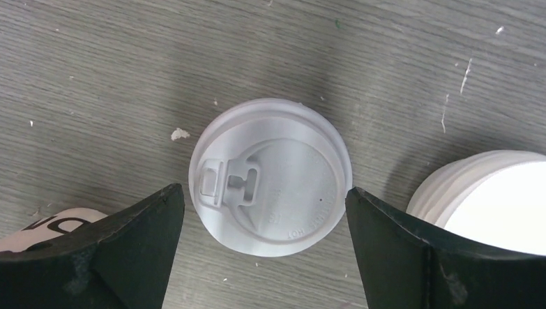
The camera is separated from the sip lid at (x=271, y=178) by 15.6 centimeters.
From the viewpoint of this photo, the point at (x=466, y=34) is 14.9 centimeters away.
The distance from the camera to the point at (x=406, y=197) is 17.3 centimeters.
